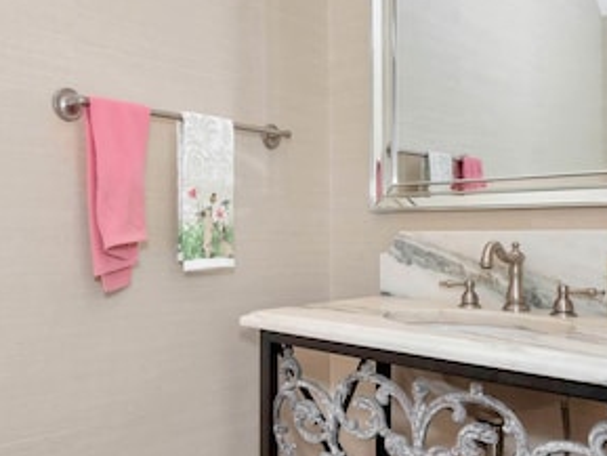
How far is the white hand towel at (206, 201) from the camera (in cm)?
137.3
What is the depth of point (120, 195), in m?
1.206
